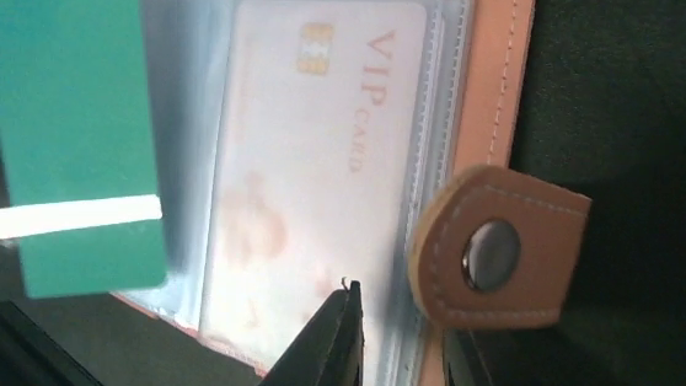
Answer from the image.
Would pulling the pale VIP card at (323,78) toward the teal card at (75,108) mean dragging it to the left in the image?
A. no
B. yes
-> B.
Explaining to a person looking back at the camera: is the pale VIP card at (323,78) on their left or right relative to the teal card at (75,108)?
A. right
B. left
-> B.
